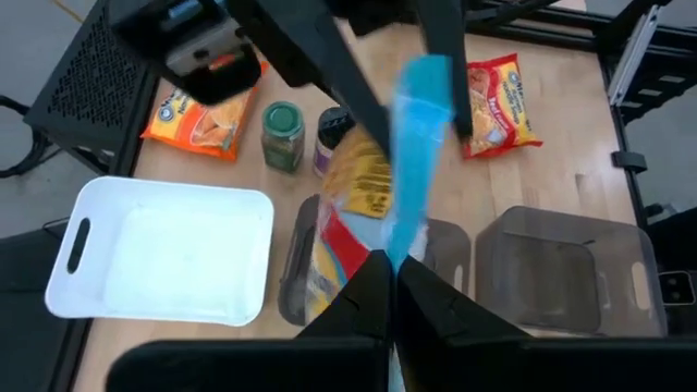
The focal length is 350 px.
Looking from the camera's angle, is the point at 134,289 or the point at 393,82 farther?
the point at 393,82

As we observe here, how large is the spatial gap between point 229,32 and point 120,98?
739mm

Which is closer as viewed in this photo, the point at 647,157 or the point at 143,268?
the point at 143,268

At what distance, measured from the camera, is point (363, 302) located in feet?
0.231

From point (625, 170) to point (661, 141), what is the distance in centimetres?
152.1

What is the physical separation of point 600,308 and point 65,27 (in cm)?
192.1

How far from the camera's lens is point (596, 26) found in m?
0.628

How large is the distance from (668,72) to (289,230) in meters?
0.763

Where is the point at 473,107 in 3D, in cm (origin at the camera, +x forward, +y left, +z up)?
(50.6, -17.6, 13.3)

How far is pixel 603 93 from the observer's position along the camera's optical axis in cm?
60.5

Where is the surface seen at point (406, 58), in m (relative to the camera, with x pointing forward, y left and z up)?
(0.563, -0.089, 0.226)

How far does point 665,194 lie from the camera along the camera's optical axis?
1.557 meters

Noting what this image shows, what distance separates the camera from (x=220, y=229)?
0.424 m

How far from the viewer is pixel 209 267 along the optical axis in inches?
16.27

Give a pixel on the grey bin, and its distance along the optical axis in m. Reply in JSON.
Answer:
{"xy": [300, 267], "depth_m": 0.415}

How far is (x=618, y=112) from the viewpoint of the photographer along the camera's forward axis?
592mm

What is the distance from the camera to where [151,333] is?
1.263 feet

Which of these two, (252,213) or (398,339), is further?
(252,213)
